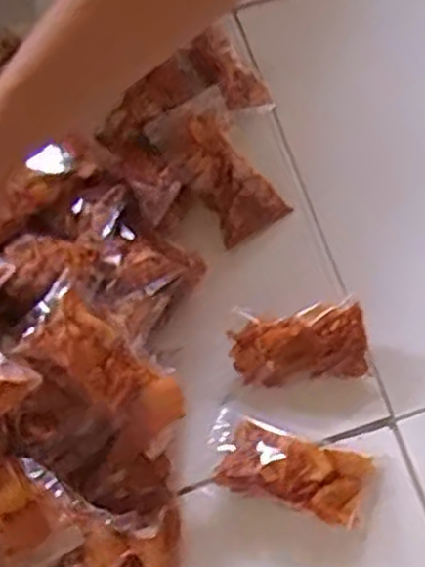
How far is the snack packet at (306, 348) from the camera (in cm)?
55.3
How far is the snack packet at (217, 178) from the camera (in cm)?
58.1
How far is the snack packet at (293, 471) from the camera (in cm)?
52.9
